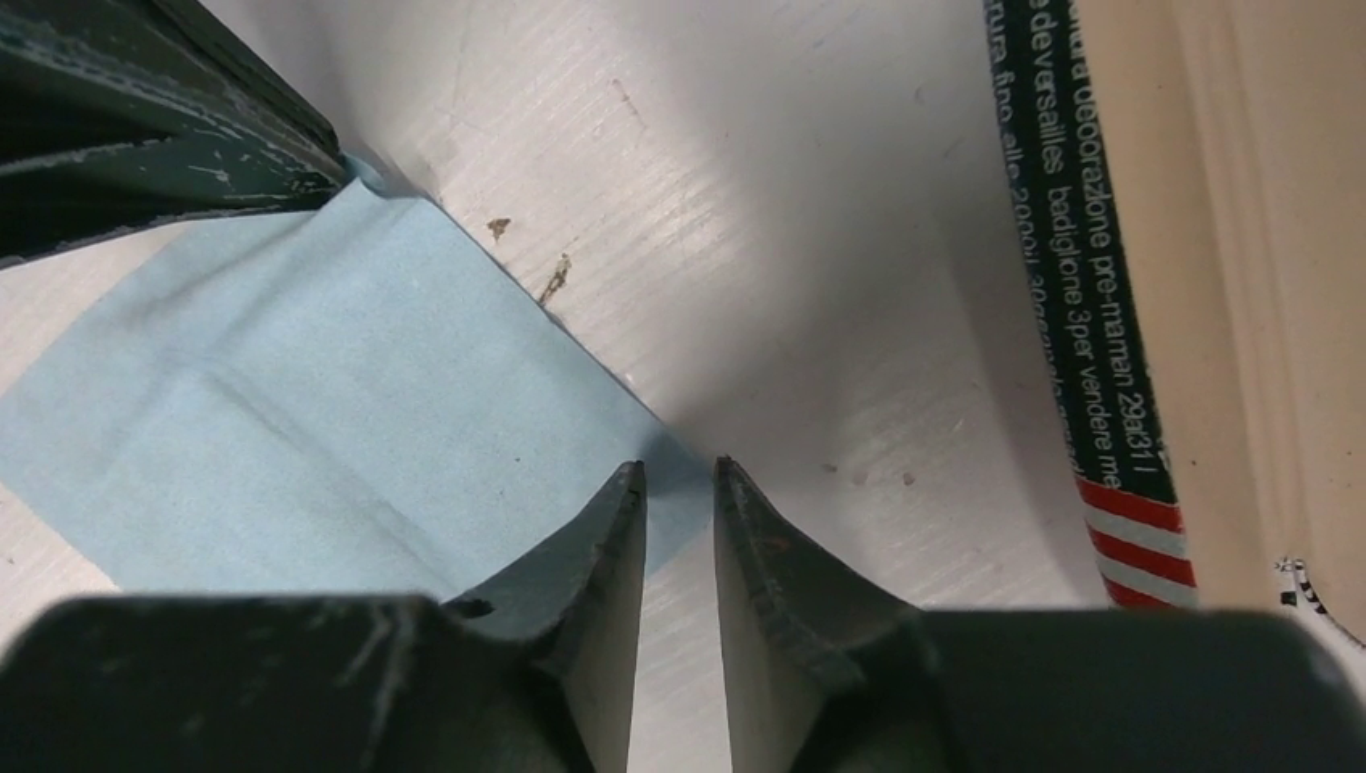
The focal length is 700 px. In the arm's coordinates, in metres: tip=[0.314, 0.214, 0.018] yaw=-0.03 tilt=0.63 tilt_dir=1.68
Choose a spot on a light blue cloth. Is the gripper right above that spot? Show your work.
Light blue cloth: pixel (314, 417)
Going straight down, the gripper lands at: (680, 467)
Offset right in the image ~ -0.085 m
Offset up in the image ~ 0.009 m
Image right, in the arm's axes = (cos(yaw), sin(yaw)) = (cos(-0.03), sin(-0.03)) = (1.000, -0.030)
Image up, in the arm's axes = (-sin(yaw), cos(yaw)) = (0.030, 1.000)
Move = offset right * image right + offset up * image up = -0.085 * (1.000, -0.030) + 0.009 * (0.030, 1.000) = (-0.085, 0.012) m
Goal = tip + move = (0.314, 0.214) + (-0.085, 0.012) = (0.229, 0.226) m
Distance to move = sqrt((-0.085)**2 + 0.012**2) = 0.086 m
Lined up (within 0.02 m)? 0.086 >= 0.02, so no
